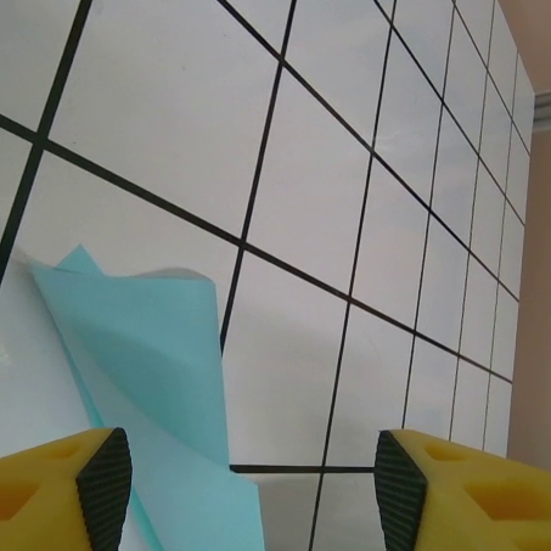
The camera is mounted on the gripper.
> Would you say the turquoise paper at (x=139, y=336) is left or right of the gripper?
Left
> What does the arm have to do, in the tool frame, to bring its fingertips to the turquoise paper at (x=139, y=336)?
4.2 cm to the left; 2.9 cm down; 8.3 cm forward
